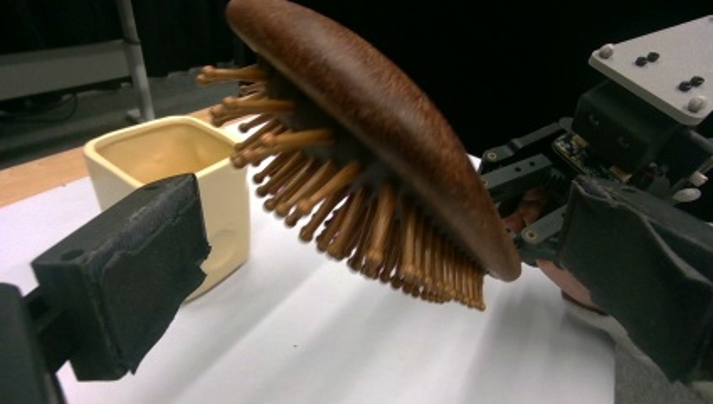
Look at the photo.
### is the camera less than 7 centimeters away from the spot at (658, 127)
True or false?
false

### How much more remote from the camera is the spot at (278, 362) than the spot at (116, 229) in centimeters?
18.7 centimeters, approximately.

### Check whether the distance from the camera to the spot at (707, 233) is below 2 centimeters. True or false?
false

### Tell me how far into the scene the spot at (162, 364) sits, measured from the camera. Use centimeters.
I'd say 23.8 centimeters.

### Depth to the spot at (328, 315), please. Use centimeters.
About 28.8 centimeters from the camera.

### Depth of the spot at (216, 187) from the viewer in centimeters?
It's 23.8 centimeters away.

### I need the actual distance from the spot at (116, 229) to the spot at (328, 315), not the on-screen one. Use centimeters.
It's about 24.0 centimeters.

